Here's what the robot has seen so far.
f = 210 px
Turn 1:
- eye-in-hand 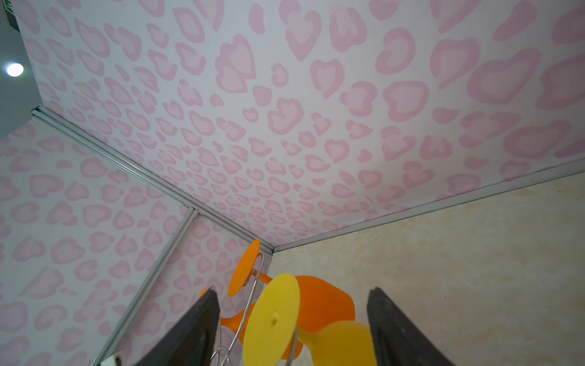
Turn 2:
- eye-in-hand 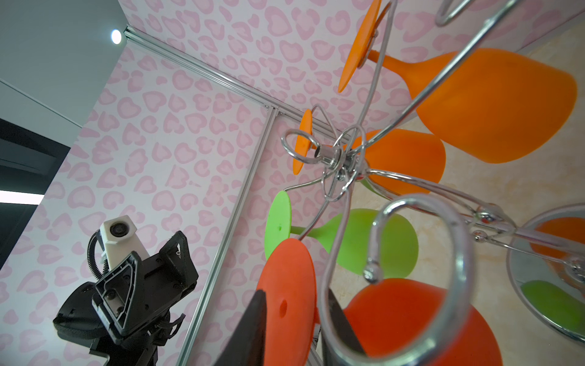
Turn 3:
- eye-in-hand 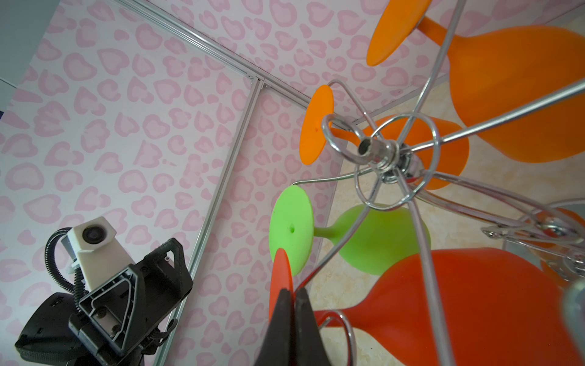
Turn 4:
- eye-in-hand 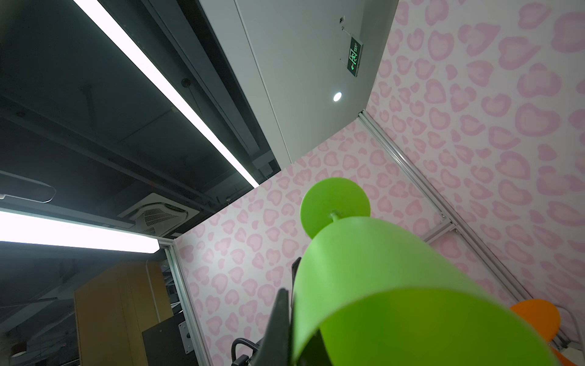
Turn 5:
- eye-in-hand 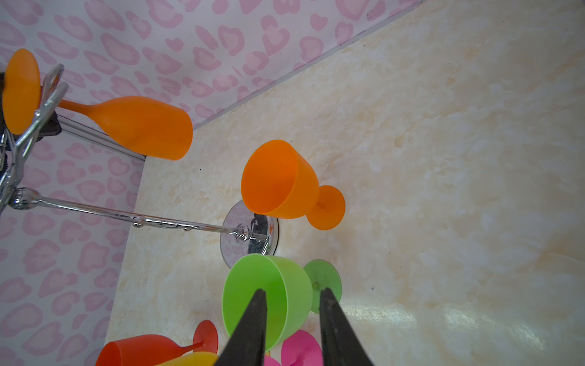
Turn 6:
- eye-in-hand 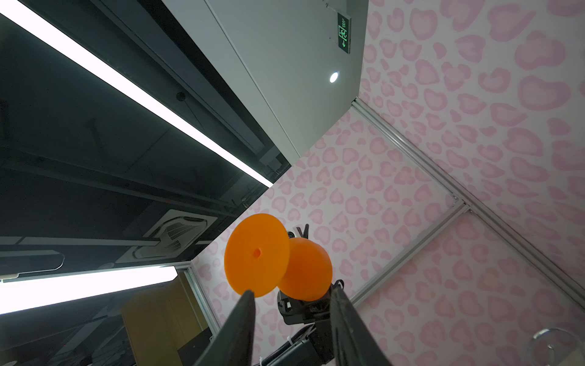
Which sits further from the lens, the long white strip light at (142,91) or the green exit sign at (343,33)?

green exit sign

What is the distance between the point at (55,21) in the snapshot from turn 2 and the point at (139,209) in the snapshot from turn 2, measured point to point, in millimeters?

1823

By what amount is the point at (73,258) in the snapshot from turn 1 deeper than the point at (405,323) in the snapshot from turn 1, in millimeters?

547

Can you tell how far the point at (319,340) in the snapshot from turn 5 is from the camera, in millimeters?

311

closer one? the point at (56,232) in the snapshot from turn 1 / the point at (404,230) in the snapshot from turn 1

point at (404,230) in the snapshot from turn 1

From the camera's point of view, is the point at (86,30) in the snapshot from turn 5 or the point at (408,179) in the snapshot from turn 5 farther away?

point at (86,30) in the snapshot from turn 5

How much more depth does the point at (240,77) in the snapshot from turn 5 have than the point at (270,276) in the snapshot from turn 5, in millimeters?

301

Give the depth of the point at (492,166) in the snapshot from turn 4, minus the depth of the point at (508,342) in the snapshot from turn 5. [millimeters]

337

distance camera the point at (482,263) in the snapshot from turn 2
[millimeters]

322

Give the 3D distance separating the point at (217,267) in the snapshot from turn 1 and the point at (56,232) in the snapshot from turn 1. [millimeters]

500

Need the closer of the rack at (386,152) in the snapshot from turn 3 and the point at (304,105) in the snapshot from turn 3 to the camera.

rack at (386,152) in the snapshot from turn 3

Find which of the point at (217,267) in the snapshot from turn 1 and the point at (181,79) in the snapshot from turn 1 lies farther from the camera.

point at (217,267) in the snapshot from turn 1

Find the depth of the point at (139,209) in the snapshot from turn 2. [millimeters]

674

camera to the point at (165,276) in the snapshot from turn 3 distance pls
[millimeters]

236

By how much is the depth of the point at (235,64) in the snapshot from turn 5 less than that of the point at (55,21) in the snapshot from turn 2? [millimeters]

937

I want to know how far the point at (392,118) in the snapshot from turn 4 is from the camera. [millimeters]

817

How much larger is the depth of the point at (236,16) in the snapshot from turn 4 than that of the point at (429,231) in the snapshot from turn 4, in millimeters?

653

